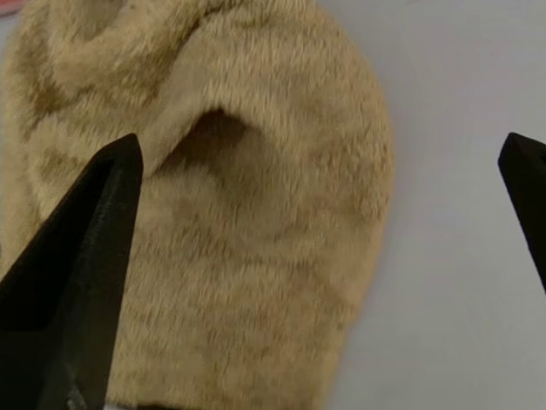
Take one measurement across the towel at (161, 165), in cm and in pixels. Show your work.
Real span ≈ 12.2 cm
Opposite edges: (1, 113), (380, 238)
Span in the image = √((380 − 1)² + (238 − 113)²) = 399 px
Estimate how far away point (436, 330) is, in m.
0.20
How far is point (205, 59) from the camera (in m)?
0.13
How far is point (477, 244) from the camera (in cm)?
20.6
